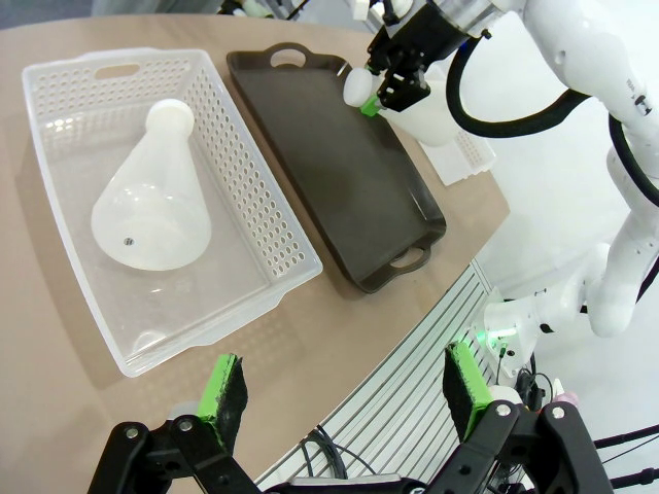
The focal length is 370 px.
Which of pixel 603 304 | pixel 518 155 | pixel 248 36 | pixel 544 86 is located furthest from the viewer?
pixel 518 155

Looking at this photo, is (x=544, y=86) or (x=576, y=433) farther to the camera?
(x=544, y=86)

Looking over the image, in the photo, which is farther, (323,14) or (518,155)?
(323,14)

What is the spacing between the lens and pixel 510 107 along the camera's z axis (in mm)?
1393

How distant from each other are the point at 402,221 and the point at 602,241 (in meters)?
1.301

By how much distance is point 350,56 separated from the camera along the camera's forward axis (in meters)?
0.721

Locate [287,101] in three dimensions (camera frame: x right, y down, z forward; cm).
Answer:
(-6.3, -23.2, 53.8)

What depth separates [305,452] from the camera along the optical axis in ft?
1.575

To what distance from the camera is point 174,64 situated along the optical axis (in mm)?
352

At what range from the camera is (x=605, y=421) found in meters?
1.404

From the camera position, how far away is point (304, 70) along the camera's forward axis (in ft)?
1.942

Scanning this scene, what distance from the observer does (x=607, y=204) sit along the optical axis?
1.267m

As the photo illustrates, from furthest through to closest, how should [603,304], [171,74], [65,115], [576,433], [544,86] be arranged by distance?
[544,86], [603,304], [171,74], [65,115], [576,433]

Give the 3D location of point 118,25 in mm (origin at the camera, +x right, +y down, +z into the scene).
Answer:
(-288, -312, 385)

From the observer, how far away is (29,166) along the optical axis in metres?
0.271

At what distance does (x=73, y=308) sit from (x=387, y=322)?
389mm

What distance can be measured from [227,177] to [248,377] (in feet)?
0.711

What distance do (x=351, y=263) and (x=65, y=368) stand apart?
1.199 ft

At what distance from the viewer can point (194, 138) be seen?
1.350ft

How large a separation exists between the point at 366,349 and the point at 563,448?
0.400 metres

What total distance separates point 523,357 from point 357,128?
72.8 cm

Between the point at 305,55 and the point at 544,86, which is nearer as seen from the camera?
the point at 305,55

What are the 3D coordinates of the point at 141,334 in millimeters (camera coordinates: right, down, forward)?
(-169, 74, 303)
